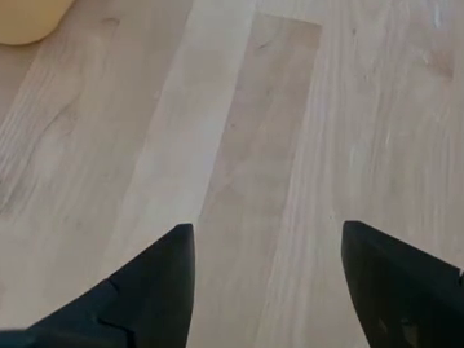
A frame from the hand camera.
Along the gripper's own axes, the bin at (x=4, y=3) is offset from the fingertips by 5 in left, 2 in up and 6 in forward.
